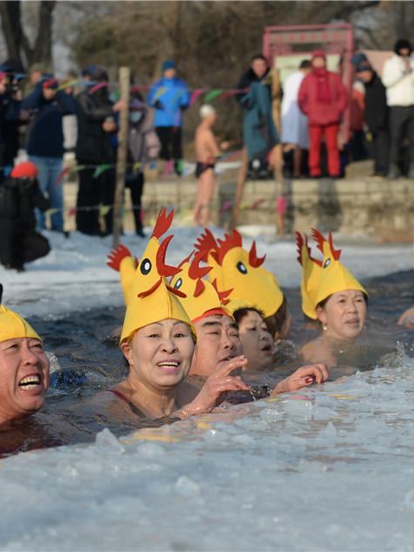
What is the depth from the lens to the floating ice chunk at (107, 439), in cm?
419.7
